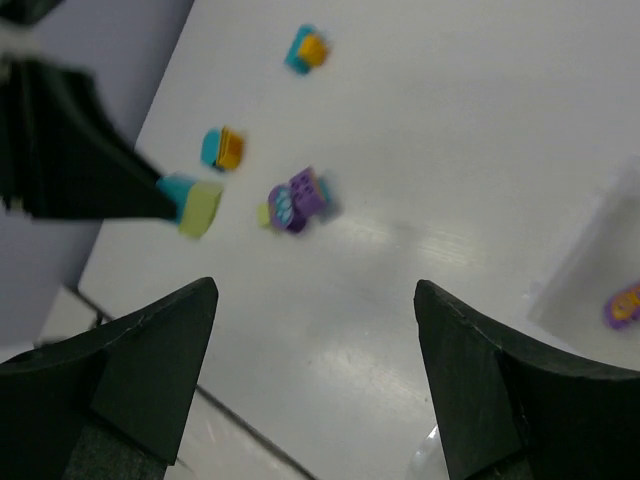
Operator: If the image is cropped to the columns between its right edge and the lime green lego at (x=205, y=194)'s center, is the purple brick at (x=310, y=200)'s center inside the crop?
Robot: yes
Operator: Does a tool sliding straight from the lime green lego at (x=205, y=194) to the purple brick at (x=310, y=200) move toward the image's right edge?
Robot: yes
